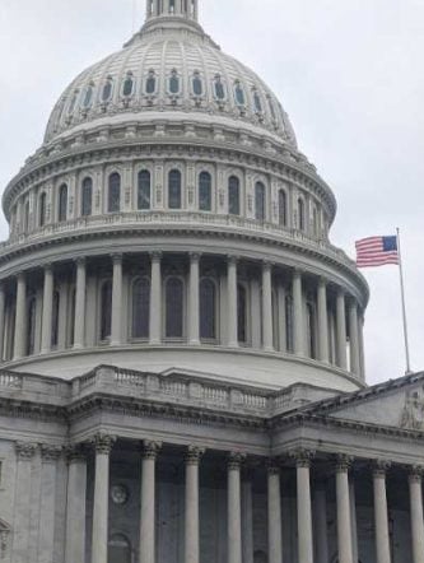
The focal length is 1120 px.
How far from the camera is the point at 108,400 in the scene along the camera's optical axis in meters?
54.8

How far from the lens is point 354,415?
60.1 m

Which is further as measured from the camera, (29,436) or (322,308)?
(322,308)

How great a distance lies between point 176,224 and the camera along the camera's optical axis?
245ft

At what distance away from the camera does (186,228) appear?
74.6 m

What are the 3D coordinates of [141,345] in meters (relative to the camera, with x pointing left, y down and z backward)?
(4.48, 4.11, -71.83)

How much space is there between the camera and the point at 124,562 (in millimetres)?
58070

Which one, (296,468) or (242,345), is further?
(242,345)

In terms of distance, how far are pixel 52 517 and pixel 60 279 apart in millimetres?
25301

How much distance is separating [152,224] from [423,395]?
21.9m

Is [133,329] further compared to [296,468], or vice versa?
[133,329]

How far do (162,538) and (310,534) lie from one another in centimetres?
807

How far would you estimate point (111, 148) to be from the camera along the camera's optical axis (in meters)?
80.5

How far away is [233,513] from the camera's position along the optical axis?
187ft

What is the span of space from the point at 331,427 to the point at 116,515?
12.2 metres

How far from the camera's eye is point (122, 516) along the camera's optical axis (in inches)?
2303

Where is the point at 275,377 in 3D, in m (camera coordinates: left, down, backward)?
(-4.11, 6.20, -72.31)

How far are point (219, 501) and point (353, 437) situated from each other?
833 cm

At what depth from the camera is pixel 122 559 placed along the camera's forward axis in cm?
5808

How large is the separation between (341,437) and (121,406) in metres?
12.3

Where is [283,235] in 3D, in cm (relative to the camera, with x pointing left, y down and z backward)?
(-494, -321, -7804)
